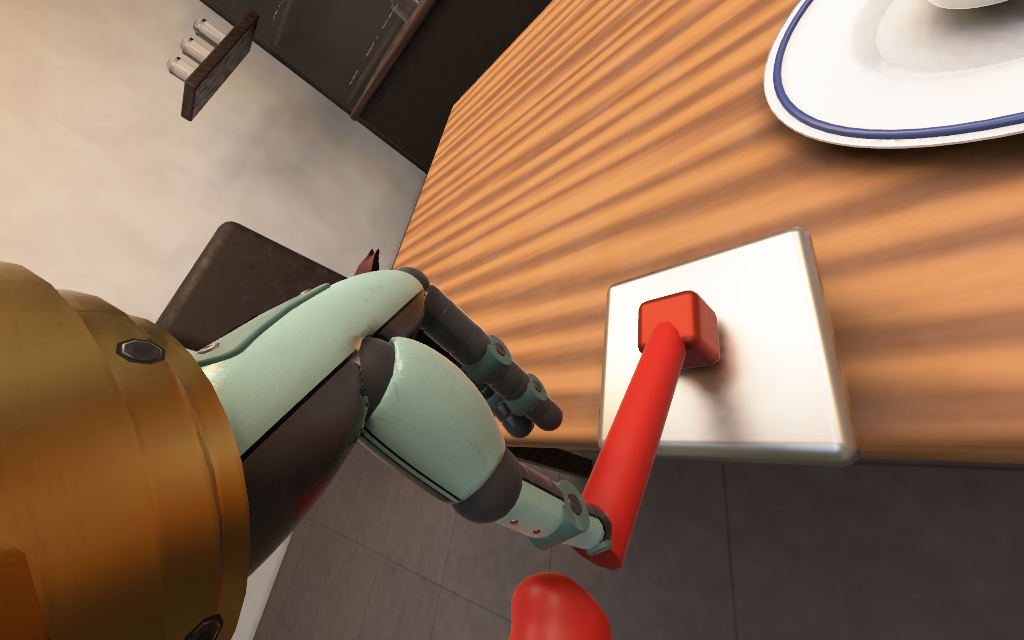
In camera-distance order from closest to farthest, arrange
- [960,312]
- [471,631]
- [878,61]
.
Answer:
[960,312] < [878,61] < [471,631]

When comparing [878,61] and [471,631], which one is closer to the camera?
[878,61]

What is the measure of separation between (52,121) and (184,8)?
4.416 feet

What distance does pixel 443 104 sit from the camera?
6.511 ft

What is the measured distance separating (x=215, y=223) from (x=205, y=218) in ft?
0.20

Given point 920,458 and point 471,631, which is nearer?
point 920,458

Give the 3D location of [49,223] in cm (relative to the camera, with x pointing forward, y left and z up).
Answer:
(210.3, 261.8, 54.6)

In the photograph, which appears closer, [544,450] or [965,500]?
[965,500]

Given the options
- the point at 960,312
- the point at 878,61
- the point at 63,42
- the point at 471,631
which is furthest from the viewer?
the point at 63,42

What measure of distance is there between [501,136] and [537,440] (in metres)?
0.64

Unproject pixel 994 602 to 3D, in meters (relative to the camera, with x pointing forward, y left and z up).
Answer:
(0.562, -0.730, -0.427)

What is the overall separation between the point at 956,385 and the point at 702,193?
217 millimetres

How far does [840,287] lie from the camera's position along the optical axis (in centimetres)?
22.9

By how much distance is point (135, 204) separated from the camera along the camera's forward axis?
2.37m

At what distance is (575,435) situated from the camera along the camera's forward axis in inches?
12.77

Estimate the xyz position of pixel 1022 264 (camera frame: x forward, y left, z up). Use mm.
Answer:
(179, -246, 27)

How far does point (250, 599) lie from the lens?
2.35m

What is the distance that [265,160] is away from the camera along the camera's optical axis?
9.745 feet

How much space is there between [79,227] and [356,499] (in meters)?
2.28

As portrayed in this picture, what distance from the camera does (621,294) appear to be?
278mm

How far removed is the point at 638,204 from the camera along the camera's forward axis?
0.39 metres

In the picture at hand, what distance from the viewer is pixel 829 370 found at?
171mm

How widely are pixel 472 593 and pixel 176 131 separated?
11.264ft
